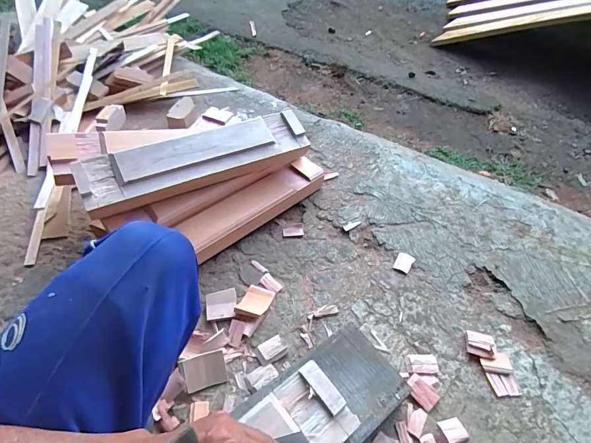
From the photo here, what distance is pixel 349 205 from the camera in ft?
3.11

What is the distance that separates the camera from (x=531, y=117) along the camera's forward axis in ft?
4.88

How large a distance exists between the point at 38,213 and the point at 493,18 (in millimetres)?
2248

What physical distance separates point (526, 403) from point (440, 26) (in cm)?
220.4

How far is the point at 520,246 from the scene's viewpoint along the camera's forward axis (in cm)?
87.7

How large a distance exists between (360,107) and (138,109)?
797 mm

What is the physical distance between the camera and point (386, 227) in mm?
904

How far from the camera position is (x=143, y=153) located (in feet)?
2.43

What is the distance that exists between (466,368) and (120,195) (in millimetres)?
719

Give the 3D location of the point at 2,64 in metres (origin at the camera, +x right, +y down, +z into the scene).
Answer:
(-0.796, -0.427, 1.013)

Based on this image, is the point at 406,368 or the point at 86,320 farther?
the point at 406,368

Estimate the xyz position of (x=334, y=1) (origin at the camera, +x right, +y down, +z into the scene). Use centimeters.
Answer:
(25.0, -140.0, 237.5)

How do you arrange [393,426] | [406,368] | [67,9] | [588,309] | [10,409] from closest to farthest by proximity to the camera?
1. [10,409]
2. [393,426]
3. [406,368]
4. [588,309]
5. [67,9]

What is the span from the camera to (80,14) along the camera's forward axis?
1320 millimetres

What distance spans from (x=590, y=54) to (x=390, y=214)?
165.6 cm

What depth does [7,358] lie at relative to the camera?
355mm

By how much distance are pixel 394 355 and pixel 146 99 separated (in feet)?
3.40

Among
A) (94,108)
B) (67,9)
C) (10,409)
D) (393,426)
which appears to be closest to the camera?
(10,409)

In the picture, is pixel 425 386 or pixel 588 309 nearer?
pixel 425 386

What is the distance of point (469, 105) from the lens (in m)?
1.46

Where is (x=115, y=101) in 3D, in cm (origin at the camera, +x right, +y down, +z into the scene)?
(-53.9, -35.8, 111.6)

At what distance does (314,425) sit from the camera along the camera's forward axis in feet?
1.68

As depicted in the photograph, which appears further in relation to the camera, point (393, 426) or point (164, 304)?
point (393, 426)
